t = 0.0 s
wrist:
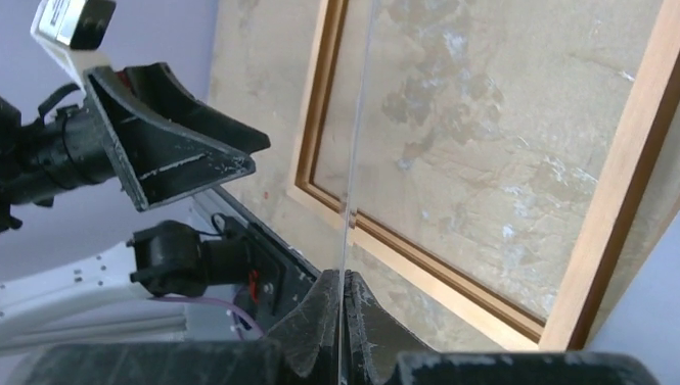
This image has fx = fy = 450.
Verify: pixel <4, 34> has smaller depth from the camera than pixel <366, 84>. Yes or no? No.
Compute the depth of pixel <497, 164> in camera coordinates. 295 millimetres.
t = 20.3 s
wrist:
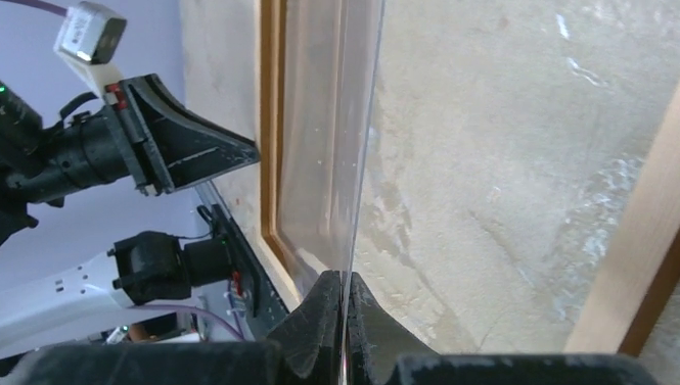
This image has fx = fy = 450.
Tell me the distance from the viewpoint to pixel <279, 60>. 374 millimetres.
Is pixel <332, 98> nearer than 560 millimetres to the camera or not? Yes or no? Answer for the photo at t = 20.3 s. Yes.
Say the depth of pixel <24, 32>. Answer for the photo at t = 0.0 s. 652 millimetres.
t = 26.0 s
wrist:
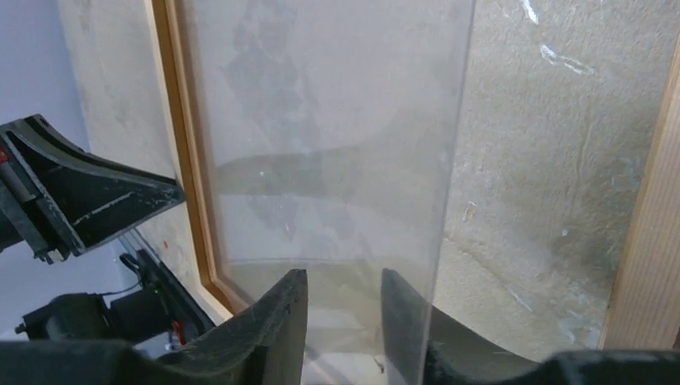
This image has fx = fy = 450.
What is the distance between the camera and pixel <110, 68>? 506 millimetres.
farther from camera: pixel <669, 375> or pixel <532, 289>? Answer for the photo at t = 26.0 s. Pixel <532, 289>.
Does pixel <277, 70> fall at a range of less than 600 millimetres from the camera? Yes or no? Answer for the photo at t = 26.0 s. Yes.
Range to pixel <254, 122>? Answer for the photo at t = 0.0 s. 636 millimetres.
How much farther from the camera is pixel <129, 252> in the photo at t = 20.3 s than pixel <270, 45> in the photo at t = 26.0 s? 315 millimetres.
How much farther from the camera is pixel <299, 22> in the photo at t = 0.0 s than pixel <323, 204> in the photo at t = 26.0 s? 286 millimetres.
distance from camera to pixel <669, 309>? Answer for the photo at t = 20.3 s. 138 millimetres.
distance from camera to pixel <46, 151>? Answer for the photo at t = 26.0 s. 304 millimetres.
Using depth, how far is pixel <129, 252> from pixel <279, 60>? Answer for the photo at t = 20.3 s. 337 millimetres.
